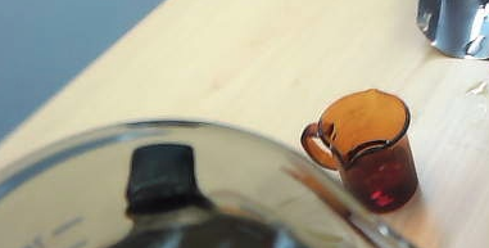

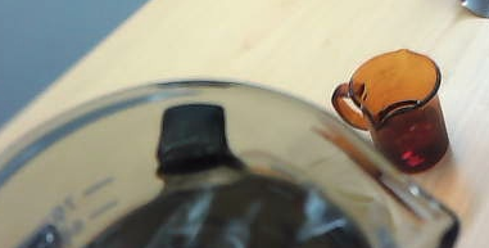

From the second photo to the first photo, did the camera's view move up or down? up
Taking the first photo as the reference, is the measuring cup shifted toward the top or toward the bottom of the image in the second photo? toward the top
